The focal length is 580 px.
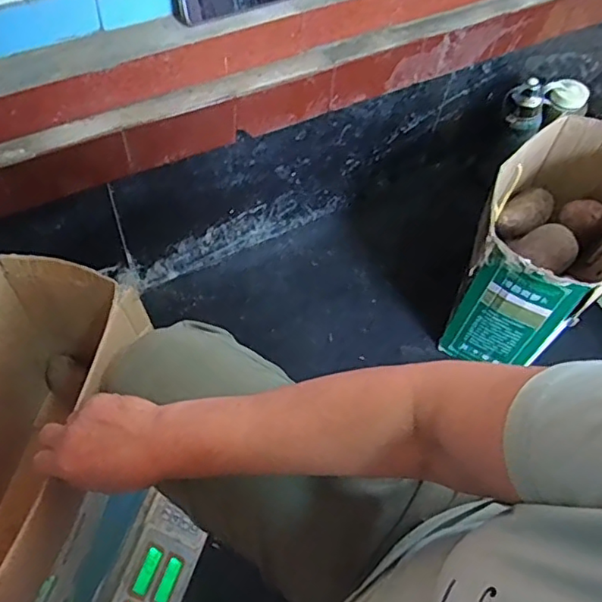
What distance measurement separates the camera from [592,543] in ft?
0.805

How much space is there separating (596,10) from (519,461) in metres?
1.023

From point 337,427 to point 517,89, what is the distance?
33.78 inches

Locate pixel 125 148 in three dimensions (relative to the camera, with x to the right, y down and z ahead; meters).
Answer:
(-0.218, -0.188, 0.705)

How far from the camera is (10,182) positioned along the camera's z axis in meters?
0.653

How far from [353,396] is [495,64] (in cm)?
84.9

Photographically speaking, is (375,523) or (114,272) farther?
(114,272)

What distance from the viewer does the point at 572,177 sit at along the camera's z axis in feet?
3.365

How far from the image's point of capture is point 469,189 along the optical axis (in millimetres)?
1235

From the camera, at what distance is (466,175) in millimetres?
1220

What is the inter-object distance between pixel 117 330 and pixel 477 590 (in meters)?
0.427

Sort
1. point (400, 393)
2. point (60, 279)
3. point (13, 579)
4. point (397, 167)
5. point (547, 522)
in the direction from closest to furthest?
1. point (547, 522)
2. point (400, 393)
3. point (13, 579)
4. point (60, 279)
5. point (397, 167)

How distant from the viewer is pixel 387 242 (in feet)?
3.733

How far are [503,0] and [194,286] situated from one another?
0.658 meters

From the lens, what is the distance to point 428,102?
98.4cm

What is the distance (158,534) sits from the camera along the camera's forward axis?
0.735 m

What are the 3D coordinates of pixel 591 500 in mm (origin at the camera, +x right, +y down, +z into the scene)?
(125, 87, 255)

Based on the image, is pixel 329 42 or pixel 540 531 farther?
pixel 329 42

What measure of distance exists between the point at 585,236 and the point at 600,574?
34.07 inches

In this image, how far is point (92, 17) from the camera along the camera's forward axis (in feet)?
2.099

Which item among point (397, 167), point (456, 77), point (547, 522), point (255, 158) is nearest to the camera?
point (547, 522)

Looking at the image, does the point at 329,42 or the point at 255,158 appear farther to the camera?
the point at 255,158

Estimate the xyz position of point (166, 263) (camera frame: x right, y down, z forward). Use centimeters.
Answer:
(-23.2, -6.4, 97.4)
